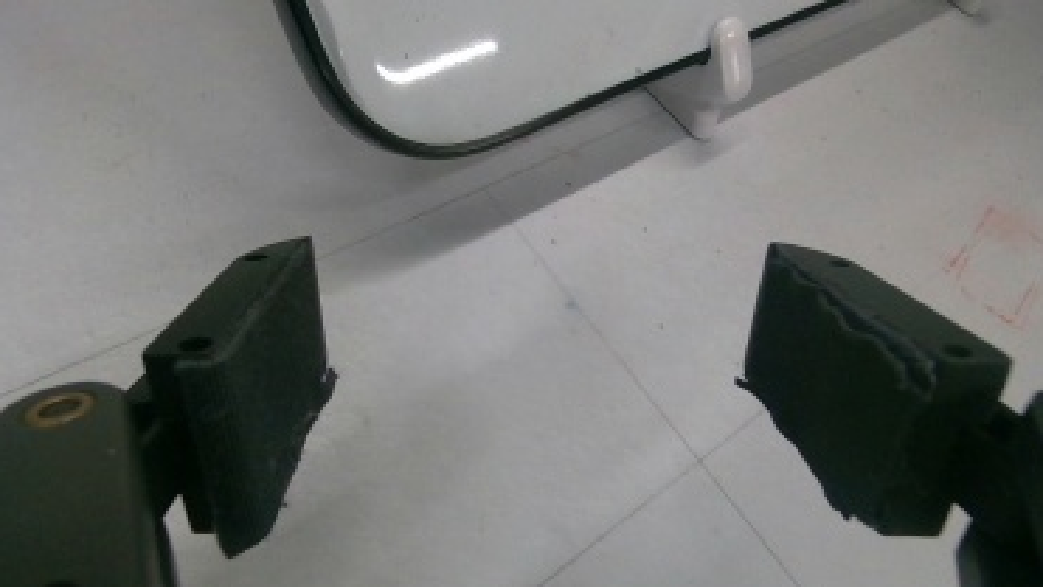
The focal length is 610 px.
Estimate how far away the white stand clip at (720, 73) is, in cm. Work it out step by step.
Actual span ≈ 2.8 cm
Endpoints: (674, 115), (748, 50)
Span in the image = √((748 - 674)² + (115 - 50)²) = 98 px
Depth = focal length · actual span / span in the image = 610 · 2.8 / 98 = 17.4 cm
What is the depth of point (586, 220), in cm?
17.3
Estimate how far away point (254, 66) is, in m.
0.178
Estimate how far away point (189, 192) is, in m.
0.156
